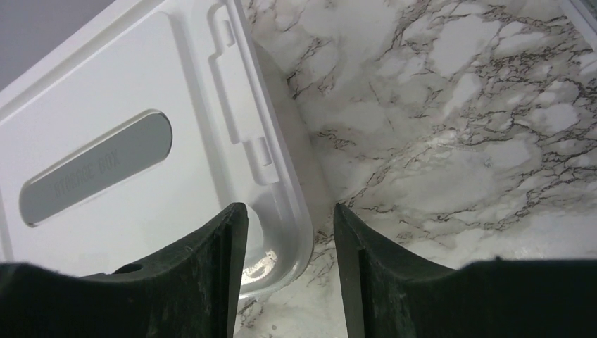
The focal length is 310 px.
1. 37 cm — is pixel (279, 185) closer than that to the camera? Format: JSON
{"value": true}
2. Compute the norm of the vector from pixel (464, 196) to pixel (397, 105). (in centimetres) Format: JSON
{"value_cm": 10.1}
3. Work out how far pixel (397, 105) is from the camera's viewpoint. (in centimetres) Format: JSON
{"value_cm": 28.5}
